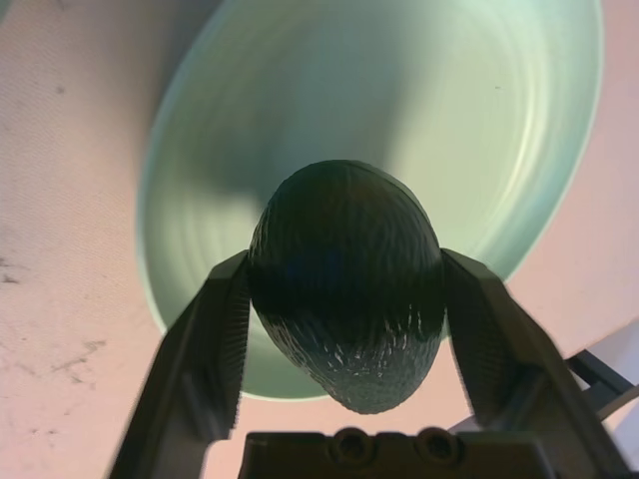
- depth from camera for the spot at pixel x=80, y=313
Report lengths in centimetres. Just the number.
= 15.0
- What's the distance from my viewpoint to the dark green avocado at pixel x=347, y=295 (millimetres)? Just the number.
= 98
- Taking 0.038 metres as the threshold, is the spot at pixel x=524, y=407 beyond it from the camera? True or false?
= True
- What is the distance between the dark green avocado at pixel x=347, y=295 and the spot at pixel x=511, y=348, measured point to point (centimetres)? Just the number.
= 3.8
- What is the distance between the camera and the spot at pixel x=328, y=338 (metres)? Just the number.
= 0.103
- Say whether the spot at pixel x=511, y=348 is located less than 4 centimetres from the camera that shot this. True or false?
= False
